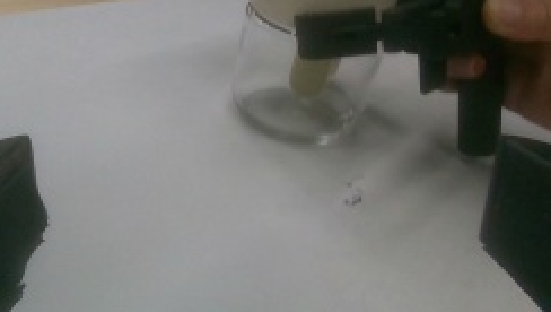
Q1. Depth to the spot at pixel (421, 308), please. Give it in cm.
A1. Roughly 21.8 cm from the viewpoint.

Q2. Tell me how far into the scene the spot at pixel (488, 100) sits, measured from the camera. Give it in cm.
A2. Around 28.3 cm.

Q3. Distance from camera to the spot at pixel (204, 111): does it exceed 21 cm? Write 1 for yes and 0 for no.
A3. 1

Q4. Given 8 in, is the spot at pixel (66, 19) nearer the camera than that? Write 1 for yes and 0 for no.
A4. 0

